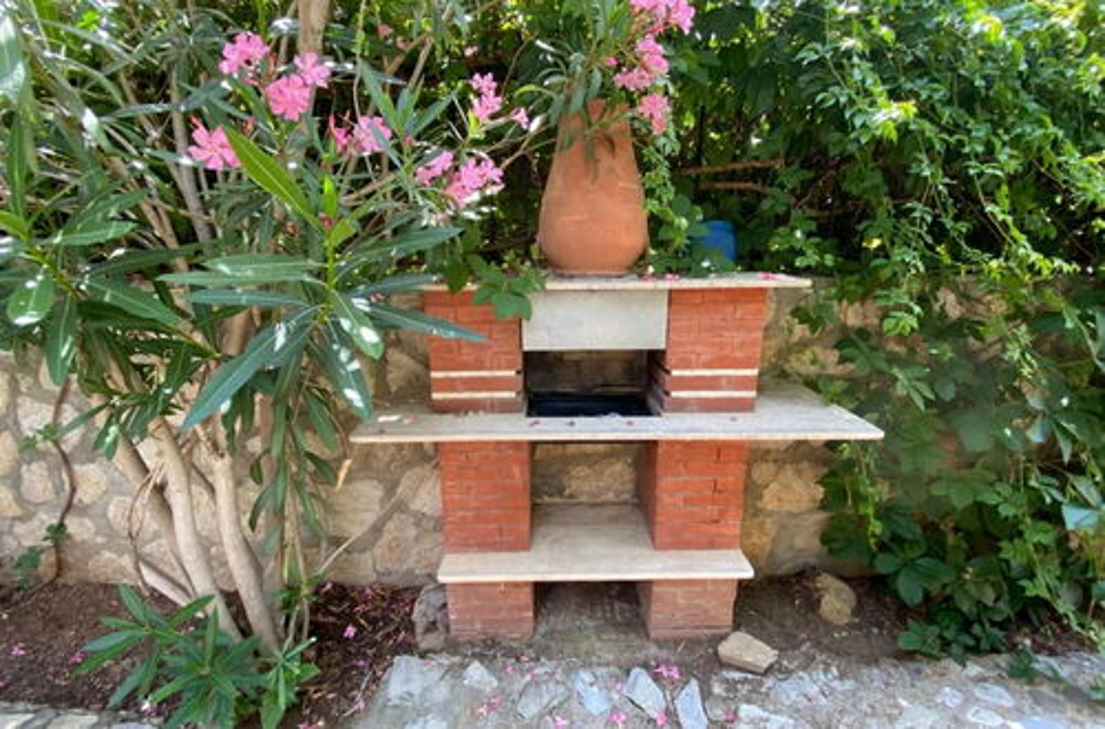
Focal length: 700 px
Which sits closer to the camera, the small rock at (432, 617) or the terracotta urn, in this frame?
The terracotta urn.

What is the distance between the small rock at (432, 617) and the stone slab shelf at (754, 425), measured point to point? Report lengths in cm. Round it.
130 centimeters.

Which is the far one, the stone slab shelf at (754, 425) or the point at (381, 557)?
The point at (381, 557).

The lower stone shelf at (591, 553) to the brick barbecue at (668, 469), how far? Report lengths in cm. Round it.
39 centimeters.

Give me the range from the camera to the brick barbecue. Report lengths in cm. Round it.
228 centimeters.

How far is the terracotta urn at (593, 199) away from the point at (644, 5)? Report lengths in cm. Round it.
55 centimeters.

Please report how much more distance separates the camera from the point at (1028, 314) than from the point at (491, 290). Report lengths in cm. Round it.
42 centimeters.

